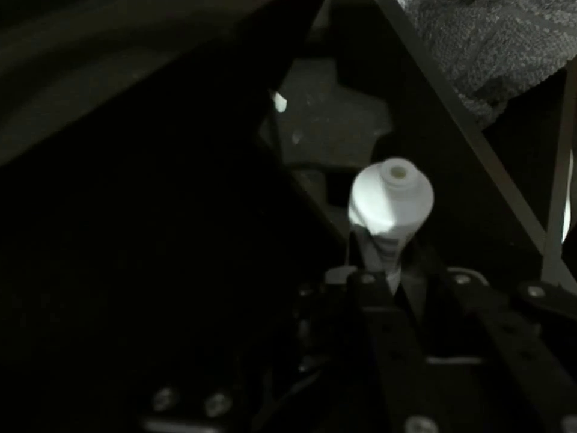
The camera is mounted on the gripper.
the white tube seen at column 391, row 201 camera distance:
5.8 inches
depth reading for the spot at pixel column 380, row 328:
3.8 inches
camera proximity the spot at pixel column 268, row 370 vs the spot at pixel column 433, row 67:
The spot at pixel column 268, row 370
